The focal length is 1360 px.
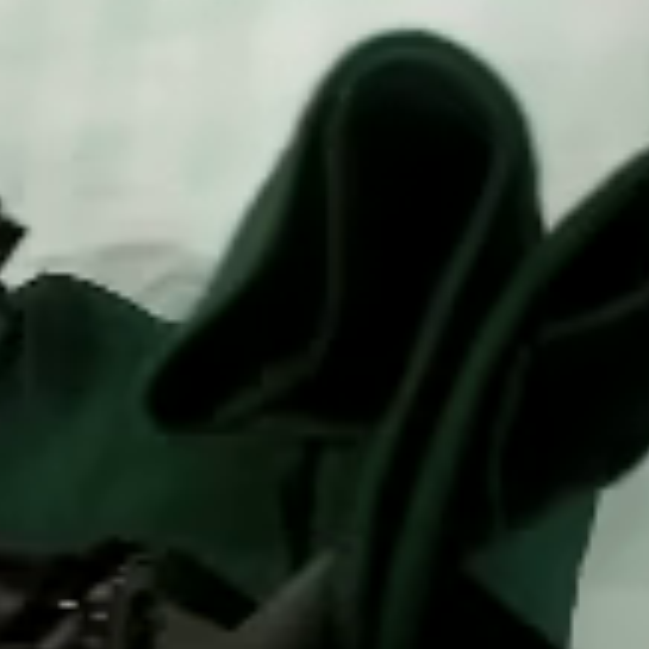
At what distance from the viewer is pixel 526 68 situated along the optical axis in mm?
512

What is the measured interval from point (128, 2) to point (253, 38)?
0.10 metres

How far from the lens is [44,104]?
0.70m

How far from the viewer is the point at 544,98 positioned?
1.653 feet

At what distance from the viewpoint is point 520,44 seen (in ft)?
1.69

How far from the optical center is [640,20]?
1.589 feet

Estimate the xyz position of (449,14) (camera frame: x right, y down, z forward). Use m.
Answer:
(0.050, -0.123, 0.542)

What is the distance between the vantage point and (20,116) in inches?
28.11

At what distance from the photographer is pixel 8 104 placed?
0.72 meters

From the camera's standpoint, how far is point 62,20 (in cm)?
71.0

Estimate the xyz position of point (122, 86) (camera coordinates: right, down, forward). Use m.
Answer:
(-0.098, -0.116, 0.665)

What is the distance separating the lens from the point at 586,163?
1.599 ft

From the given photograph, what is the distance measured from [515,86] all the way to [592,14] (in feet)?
0.13

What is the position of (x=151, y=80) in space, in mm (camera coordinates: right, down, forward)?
(-82, -116, 652)

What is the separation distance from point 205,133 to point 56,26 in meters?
0.14

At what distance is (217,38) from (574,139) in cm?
20.6
